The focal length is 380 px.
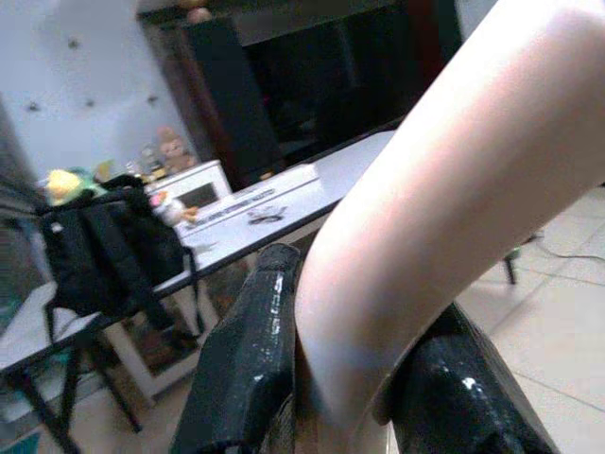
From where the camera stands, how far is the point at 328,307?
0.204 ft

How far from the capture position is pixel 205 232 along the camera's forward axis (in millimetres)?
1196

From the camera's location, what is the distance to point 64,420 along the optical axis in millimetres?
919

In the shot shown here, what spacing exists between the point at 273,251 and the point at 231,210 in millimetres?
1225

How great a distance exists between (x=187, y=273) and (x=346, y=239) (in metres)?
0.91

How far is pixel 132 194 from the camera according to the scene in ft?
2.75

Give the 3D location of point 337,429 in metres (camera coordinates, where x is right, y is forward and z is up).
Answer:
(0.006, 0.066, -0.035)

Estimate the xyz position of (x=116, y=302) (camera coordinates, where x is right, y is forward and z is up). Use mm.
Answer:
(-390, 814, -166)

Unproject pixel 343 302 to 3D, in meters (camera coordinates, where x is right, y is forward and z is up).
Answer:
(0.007, 0.061, -0.012)

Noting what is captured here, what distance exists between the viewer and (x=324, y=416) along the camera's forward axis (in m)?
0.07

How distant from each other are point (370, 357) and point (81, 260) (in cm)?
82.1

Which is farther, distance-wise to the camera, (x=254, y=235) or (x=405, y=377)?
(x=254, y=235)

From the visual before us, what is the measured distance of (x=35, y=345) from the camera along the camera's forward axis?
0.84m

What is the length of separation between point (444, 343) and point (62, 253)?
37.55 inches

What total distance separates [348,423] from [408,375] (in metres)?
0.01

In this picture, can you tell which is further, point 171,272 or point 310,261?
point 171,272

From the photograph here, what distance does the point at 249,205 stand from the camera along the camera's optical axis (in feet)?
4.23

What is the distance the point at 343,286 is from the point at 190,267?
0.89m

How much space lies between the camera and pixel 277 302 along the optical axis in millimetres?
63

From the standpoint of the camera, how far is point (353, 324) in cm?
6.1
